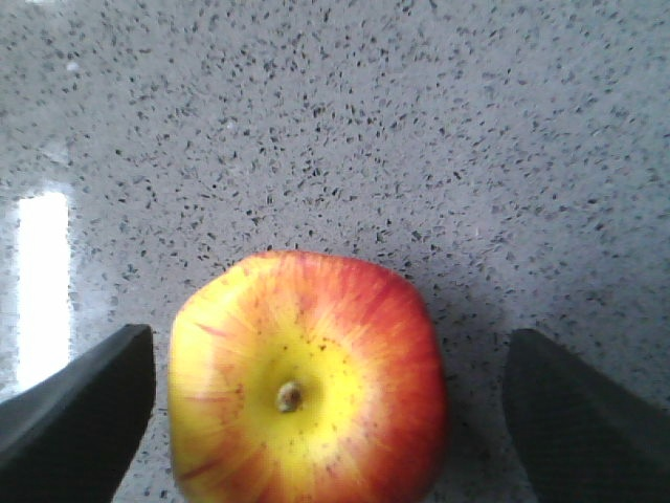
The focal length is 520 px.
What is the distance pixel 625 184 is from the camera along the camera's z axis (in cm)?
18.1

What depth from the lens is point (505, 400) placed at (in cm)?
12.3

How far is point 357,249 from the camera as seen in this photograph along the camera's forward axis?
17.6cm

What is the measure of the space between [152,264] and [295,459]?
0.312 ft

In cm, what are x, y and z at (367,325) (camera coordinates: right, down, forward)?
(0.7, 1.9, 10.9)

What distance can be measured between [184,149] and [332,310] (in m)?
0.101

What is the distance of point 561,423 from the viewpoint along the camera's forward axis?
9.1cm

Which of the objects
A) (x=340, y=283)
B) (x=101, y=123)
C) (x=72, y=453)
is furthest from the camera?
(x=101, y=123)

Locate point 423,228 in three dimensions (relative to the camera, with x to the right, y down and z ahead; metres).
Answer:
(0.031, -0.002, 0.177)

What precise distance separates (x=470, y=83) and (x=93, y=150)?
0.136m

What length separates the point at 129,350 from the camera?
106mm

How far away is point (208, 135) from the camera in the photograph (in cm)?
18.3

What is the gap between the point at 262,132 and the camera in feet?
0.602

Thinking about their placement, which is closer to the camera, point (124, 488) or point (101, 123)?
point (124, 488)

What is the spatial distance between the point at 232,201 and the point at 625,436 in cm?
13.7

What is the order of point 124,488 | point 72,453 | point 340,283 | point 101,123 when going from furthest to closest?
point 101,123
point 124,488
point 340,283
point 72,453

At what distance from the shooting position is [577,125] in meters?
0.185

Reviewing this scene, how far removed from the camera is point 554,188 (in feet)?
0.592

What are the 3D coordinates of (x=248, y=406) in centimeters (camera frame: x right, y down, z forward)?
(-1.7, 3.5, 10.6)

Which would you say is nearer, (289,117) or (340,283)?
(340,283)

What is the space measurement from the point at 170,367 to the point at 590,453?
0.081 meters

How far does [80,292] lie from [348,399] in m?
0.111

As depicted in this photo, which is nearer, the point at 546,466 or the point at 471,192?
the point at 546,466
